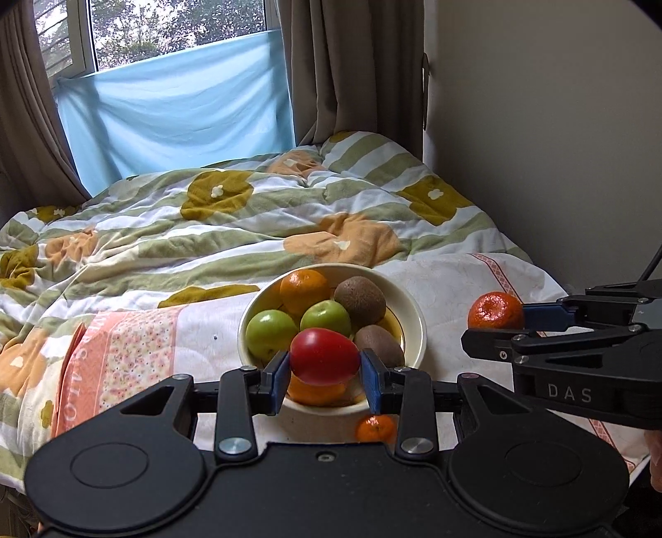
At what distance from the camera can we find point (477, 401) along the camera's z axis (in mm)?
78

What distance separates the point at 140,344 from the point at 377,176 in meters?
0.94

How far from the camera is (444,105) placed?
1105 mm

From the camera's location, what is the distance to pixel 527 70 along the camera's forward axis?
625 mm

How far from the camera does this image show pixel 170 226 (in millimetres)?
870

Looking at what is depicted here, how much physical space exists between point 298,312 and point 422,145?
1337 millimetres

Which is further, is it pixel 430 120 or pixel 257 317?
pixel 430 120

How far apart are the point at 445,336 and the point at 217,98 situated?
56.56 inches

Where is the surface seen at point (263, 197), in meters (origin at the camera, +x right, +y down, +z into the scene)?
(-0.186, -0.262, 0.866)

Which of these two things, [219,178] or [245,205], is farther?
[219,178]

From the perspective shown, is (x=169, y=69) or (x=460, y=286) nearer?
(x=460, y=286)

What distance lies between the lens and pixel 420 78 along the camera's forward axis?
1.12 m

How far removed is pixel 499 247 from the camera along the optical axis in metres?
0.68

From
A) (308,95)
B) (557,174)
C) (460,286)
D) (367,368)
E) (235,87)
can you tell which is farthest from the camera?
(235,87)

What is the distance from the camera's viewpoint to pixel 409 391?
0.292 feet

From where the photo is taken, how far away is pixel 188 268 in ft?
2.45

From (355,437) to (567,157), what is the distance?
907mm

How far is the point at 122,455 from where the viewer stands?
49mm

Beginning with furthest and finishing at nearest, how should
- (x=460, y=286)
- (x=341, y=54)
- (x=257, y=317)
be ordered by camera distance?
(x=341, y=54)
(x=460, y=286)
(x=257, y=317)

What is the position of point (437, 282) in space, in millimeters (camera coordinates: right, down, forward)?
(155, -7, 414)

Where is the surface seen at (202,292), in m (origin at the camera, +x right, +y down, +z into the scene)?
(-0.286, 0.014, 0.674)

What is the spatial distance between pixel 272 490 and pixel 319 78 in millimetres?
1275

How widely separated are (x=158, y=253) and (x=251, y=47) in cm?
105.3
